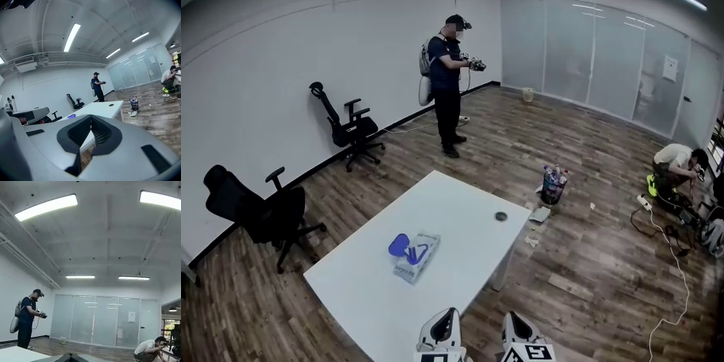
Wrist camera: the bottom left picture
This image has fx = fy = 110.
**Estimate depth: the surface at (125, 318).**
Around 427 cm.

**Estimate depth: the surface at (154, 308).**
Around 438 cm.

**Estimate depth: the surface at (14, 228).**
Around 237 cm.

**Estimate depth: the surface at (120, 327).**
Around 411 cm.

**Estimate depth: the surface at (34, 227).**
Around 310 cm.

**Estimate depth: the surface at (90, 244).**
Around 386 cm.

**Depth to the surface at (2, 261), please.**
Around 243 cm.

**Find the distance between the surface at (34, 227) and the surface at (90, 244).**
Around 190 cm.

